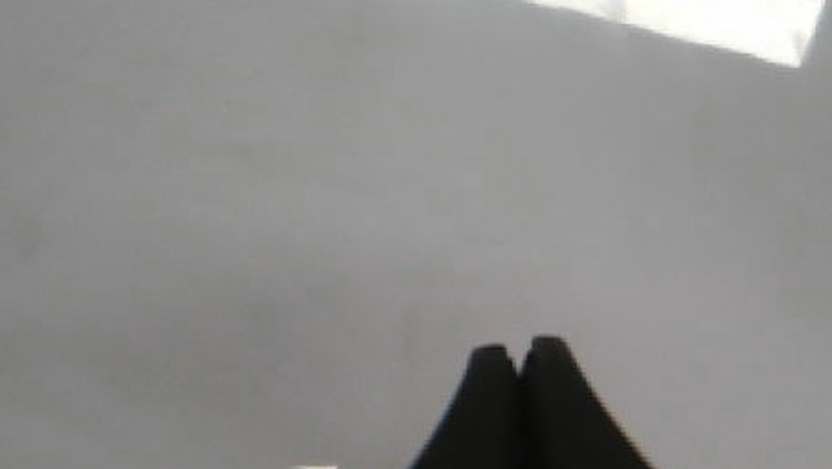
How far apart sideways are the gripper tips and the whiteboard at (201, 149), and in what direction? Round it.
0.07 m left

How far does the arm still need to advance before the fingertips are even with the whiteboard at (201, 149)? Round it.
0.09 m

